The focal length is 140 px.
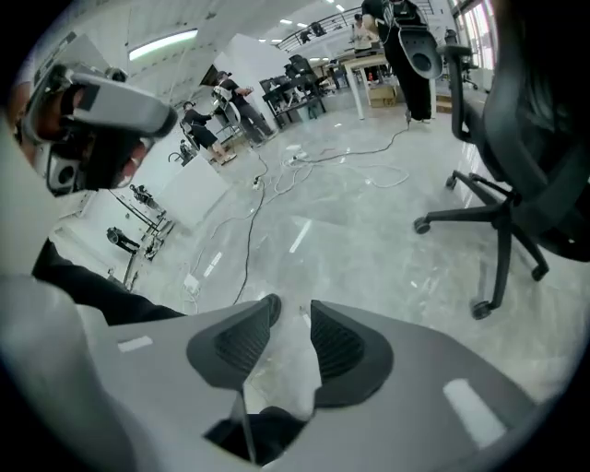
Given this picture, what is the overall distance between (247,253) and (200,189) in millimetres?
1278

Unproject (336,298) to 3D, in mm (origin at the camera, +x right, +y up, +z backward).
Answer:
(167, -249, -491)

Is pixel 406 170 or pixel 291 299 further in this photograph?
pixel 406 170

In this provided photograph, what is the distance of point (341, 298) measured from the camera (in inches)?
19.08

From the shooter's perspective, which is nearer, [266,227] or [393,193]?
[393,193]

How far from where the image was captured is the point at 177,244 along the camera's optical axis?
4.847 feet

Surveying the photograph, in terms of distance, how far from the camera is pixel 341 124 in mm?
1569

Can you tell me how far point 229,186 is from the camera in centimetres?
178.4

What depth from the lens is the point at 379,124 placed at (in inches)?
46.97

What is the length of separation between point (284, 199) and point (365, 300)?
2.690 ft

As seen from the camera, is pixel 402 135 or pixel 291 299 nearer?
pixel 291 299

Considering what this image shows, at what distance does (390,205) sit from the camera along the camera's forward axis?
2.028 feet

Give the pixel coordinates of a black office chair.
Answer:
[516, 138]

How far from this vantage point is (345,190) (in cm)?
80.8

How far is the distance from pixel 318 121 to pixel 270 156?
1.275 metres

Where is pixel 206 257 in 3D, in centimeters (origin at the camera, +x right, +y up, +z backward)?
(-68.8, -19.7, -100.2)

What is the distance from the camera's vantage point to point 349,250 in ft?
1.913

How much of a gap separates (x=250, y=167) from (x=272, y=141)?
3.182 ft
